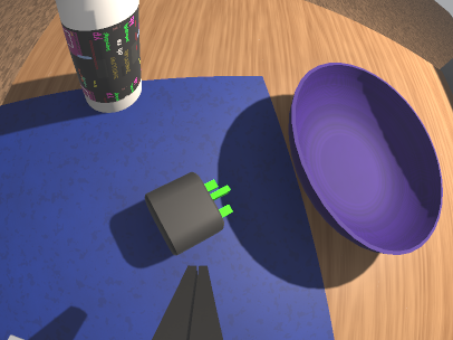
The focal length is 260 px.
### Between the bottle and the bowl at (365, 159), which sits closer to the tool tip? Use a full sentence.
Comparing distances from the fingertips to the bottle and to the bowl, the shorter one belongs to the bottle.

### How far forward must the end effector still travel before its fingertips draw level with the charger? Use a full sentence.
The forward offset of the charger from the gripper's fingertips along the tool axis is 59 millimeters.

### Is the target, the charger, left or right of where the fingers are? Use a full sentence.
From the hand's current position, the charger is to the left.

